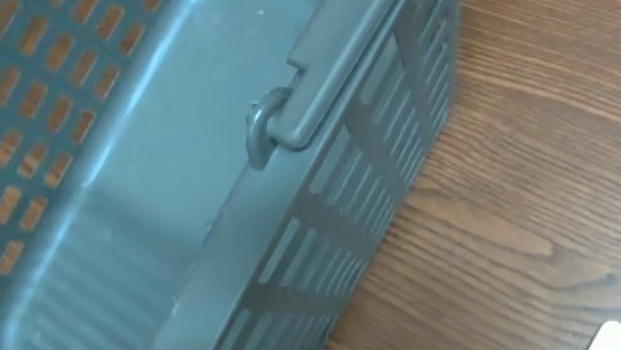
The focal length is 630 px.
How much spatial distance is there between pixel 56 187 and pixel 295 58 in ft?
1.193

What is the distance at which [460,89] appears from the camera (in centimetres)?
42.7

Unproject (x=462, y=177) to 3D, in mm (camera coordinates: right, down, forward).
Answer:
(100, 2, 412)

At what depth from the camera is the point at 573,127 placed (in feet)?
1.308

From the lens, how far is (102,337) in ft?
1.453

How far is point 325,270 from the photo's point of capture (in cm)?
27.7

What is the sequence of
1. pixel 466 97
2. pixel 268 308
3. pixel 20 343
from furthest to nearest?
pixel 20 343 → pixel 466 97 → pixel 268 308

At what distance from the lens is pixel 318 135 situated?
0.502 feet

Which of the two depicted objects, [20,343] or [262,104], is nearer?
[262,104]

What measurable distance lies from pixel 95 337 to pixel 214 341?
0.333 m

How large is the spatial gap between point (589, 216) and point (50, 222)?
0.376 metres

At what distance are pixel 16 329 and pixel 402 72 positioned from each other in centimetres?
37.2

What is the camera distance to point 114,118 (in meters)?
0.476

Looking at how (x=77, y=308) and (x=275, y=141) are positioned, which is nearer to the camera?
(x=275, y=141)

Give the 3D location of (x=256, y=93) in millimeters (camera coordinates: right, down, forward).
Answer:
(-38, -57, 455)

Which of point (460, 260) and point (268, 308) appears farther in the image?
point (460, 260)

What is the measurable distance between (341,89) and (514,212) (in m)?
0.276

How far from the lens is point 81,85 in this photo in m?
0.446

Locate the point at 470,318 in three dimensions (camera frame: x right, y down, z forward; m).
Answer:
(0.101, 0.091, 0.388)

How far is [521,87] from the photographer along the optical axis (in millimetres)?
415

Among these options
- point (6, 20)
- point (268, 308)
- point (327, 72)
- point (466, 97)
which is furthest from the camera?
point (466, 97)

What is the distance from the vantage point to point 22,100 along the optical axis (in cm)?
41.2

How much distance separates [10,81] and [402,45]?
284 mm
